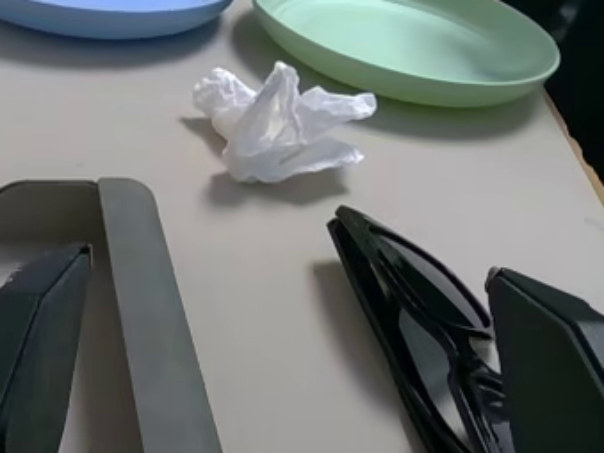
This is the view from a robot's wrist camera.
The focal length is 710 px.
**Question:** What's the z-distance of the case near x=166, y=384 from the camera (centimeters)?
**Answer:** Around 17.8 centimeters.

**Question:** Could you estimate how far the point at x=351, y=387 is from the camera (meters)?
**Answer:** The camera is 0.228 meters from the point at x=351, y=387.

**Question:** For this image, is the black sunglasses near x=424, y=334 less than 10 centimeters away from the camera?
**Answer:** no

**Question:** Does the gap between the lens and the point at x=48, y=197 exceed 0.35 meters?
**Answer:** no

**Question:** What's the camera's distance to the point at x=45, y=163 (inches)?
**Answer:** About 11.1 inches from the camera.

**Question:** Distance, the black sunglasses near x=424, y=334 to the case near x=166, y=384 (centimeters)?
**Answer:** About 8.9 centimeters, straight-line.

